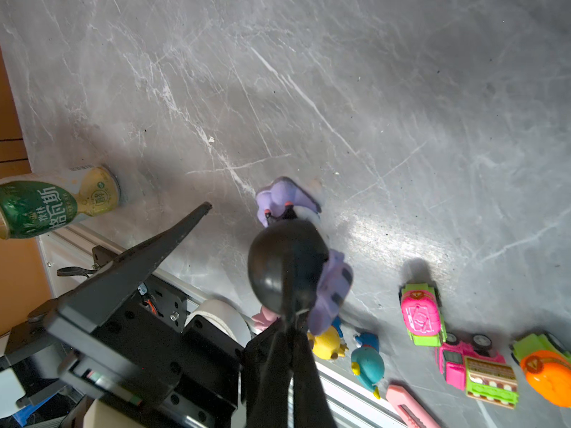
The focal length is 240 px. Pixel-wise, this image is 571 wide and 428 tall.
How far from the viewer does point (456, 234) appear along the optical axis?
0.183 meters

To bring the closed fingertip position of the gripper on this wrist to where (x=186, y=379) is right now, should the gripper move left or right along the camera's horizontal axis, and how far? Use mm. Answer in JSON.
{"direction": "left", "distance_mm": 65}

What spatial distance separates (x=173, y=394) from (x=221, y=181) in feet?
0.587

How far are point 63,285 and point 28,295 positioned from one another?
8.8cm

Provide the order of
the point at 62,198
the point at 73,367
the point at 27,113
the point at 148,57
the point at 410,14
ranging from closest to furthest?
the point at 73,367, the point at 410,14, the point at 148,57, the point at 62,198, the point at 27,113

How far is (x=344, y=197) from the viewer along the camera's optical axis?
0.212m

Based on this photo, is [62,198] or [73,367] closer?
[73,367]

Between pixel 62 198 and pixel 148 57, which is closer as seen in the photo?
pixel 148 57

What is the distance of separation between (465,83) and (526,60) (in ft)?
0.102

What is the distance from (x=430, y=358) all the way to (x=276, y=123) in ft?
0.822

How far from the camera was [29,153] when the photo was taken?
16.68 inches

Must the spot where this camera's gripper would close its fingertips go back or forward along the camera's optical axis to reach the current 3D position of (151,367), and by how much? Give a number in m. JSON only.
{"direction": "forward", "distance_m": 0.037}

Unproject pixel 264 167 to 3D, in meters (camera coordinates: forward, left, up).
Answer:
(0.236, 0.020, 0.043)

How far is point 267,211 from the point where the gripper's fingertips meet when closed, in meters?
0.052

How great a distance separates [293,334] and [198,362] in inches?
4.49

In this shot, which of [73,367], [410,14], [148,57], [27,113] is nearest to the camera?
[73,367]

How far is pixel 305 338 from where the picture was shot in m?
0.088

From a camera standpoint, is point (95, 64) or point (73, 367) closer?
point (73, 367)

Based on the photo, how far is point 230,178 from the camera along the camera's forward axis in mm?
258

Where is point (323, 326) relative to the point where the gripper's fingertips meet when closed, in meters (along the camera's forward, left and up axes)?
(0.001, -0.012, 0.007)

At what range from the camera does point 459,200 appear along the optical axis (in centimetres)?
17.6

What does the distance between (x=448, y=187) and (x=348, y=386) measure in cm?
23.5

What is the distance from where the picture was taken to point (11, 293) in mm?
520

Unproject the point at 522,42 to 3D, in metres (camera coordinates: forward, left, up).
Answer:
(0.137, -0.141, 0.095)

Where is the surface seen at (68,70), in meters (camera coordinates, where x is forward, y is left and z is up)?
(0.315, 0.282, 0.174)

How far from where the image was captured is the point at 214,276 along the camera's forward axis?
0.318m

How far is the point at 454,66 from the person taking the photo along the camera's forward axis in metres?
0.153
